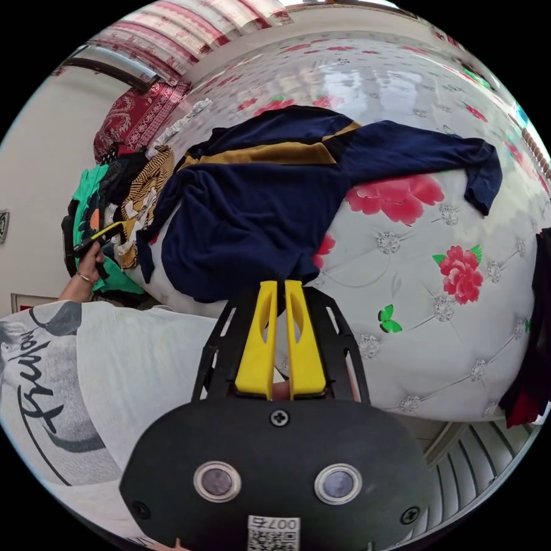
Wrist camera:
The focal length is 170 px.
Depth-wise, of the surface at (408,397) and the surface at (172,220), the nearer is the surface at (408,397).
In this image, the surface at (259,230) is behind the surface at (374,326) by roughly 10 centimeters.
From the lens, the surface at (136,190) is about 58 centimeters away.
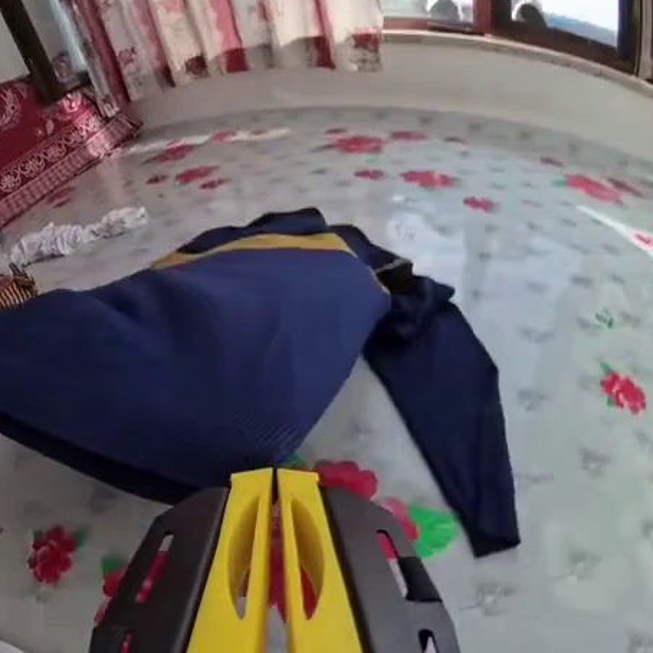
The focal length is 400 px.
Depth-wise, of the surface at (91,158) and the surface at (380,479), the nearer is the surface at (380,479).
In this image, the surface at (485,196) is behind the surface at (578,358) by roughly 45 centimeters.
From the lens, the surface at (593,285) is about 74 centimeters away.
